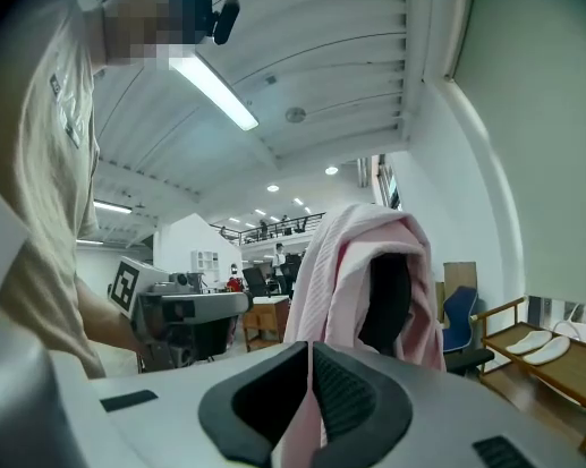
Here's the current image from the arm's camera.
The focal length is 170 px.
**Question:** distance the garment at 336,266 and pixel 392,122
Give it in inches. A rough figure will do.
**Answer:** 108

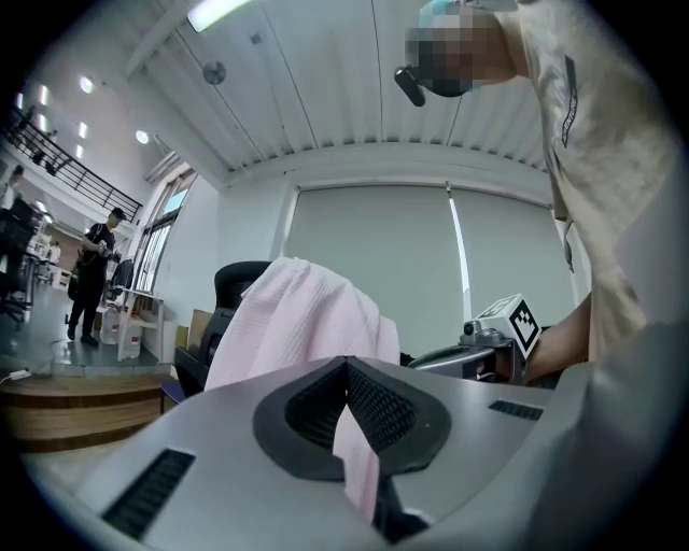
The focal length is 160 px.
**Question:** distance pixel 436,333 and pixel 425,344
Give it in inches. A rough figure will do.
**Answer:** 5

